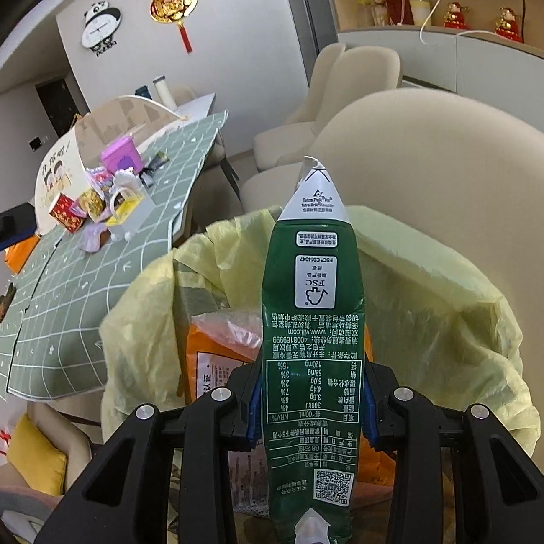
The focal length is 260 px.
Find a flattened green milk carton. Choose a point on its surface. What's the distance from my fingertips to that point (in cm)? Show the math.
Where the fingertips would meet: at (312, 353), depth ≈ 12.9 cm
Flattened green milk carton: at (313, 335), depth ≈ 8.5 cm
Ahead = object depth - fingertip depth = 8.5 - 12.9 = -4.4 cm
Right of the fingertips ≈ 0.0 cm
Down from the fingertips ≈ -1.9 cm
Distance = √(ahead² + right² + down²) = √((-4.4)² + 0.0² + (-1.9)²) = 4.8 cm
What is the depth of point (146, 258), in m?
0.252
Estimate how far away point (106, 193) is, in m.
0.363
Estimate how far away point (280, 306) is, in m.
0.086
